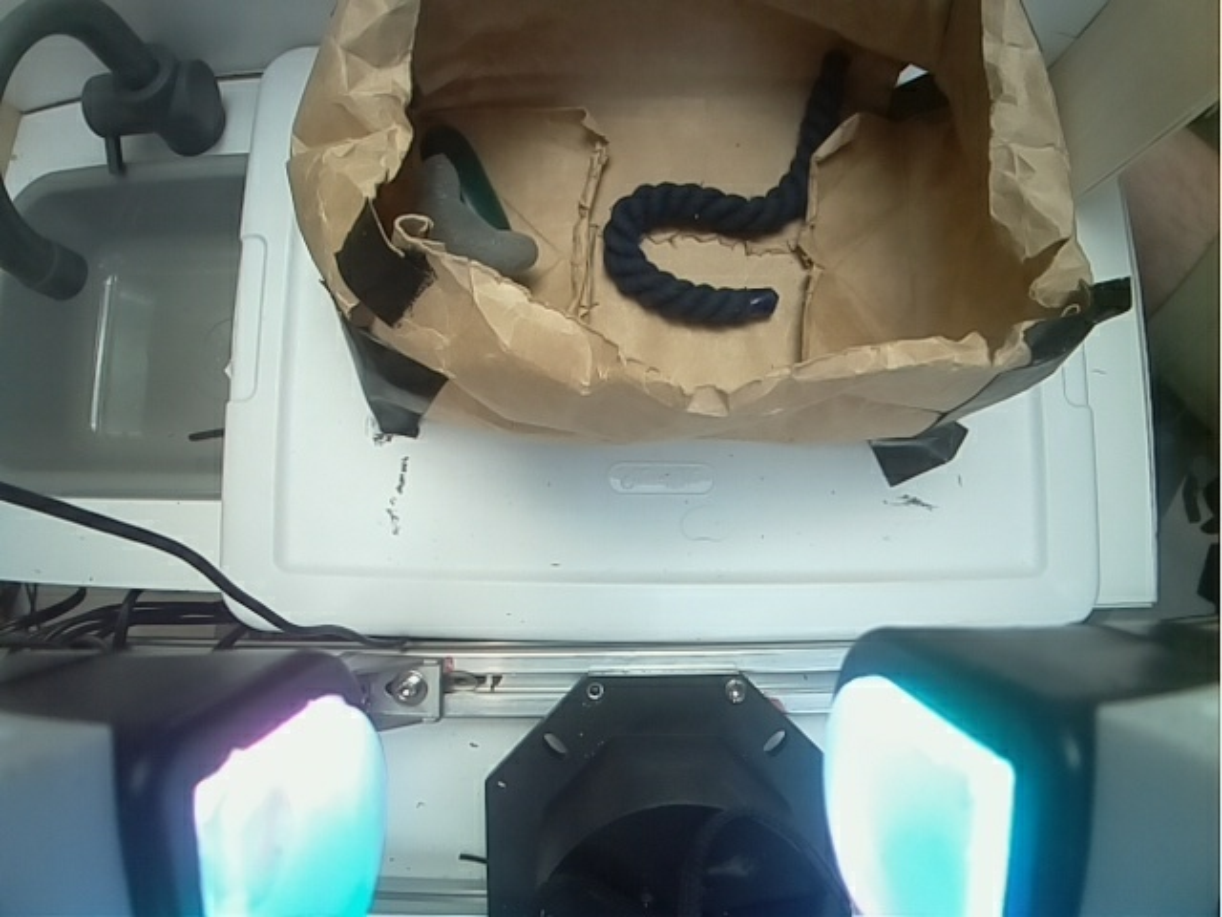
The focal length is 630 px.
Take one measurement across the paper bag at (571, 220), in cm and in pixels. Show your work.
Actual size ≈ 24.0 cm
Edges: (300, 220), (1074, 220)
Size in the image = 1074 − 300 = 774 px
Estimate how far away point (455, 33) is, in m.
0.255
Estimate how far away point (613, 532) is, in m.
0.287
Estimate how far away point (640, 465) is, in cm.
29.0
